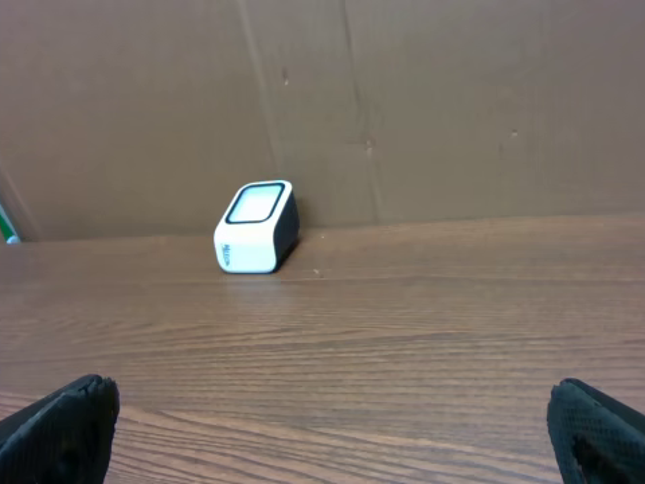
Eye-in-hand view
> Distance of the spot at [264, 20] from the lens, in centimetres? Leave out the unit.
57.8
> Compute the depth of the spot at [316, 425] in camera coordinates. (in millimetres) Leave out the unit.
330
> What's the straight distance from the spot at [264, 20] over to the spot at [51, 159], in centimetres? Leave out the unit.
52.1
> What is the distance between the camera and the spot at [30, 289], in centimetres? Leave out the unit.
69.0
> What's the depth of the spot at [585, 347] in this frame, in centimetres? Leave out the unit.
34.0
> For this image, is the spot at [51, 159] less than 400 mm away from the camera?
no
